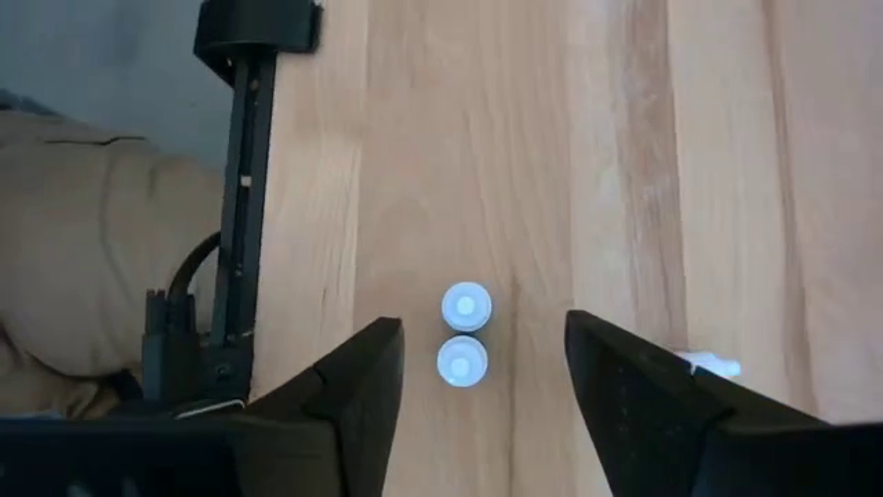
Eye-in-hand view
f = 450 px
<question>How much distance separates the camera from the white cap at (467, 308)?</question>
<answer>14.8 cm</answer>
<question>In this image, is the white cap at (467, 308) narrower than 0.7 cm?</question>
<answer>no</answer>
